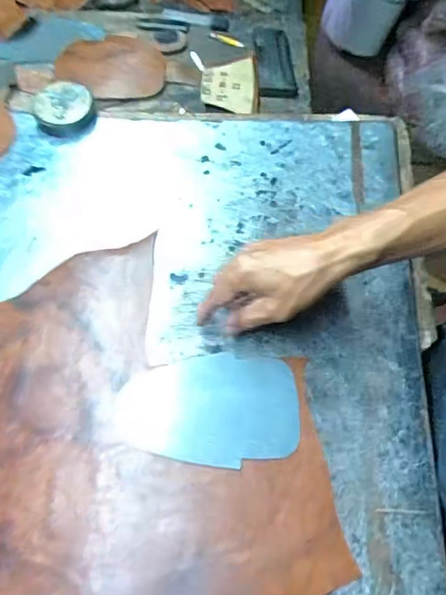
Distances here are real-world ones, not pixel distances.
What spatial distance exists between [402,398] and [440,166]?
1.48 m

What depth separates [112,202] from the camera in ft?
1.80

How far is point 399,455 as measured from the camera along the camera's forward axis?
0.41m

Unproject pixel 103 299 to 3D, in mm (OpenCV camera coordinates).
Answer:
(-124, 2, 487)

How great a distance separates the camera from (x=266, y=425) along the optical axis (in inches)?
16.82

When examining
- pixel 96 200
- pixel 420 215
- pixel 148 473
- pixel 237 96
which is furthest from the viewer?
pixel 237 96

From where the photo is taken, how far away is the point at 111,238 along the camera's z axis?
0.53 metres

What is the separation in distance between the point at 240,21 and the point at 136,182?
39.0 cm

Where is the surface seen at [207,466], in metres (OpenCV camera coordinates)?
(-0.014, 0.147, 0.409)

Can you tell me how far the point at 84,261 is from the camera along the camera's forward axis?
0.51m

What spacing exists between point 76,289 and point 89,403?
0.12 m

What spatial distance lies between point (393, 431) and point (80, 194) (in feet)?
1.38

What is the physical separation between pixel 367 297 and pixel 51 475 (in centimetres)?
34.4

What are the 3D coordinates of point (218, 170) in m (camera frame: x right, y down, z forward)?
(-0.006, -0.156, 0.577)

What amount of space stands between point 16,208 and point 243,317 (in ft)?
1.02

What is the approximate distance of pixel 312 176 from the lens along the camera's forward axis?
56.3 centimetres

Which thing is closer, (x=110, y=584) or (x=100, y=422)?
(x=110, y=584)

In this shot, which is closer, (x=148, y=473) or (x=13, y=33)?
(x=148, y=473)

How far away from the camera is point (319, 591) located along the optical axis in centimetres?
36.6

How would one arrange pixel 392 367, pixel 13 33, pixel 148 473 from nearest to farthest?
1. pixel 148 473
2. pixel 392 367
3. pixel 13 33

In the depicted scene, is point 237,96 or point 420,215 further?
point 237,96

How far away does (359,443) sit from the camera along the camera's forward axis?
1.378ft

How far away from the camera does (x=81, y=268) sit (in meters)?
0.51
